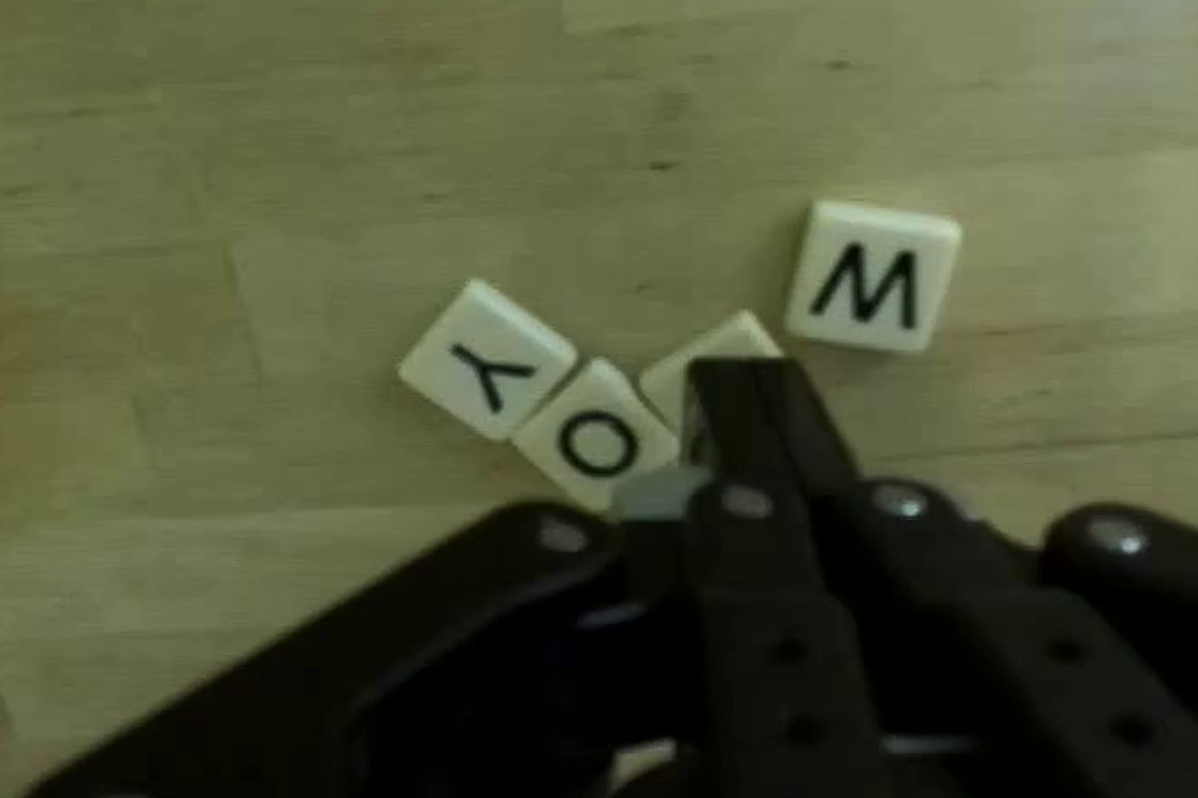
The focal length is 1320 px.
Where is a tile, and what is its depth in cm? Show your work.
Pixel: (877, 251)
Edges: (798, 262), (946, 292)
Size in the image = sqrt((946 - 798)^2 + (292 - 262)^2) = 151 px
Real size: about 2.0 cm
Depth = focal length * real size / size in the image = 1320 * 2.0 / 151 = 17.5 cm
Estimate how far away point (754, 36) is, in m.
0.161
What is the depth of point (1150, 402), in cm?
17.8
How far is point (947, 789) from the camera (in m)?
0.092
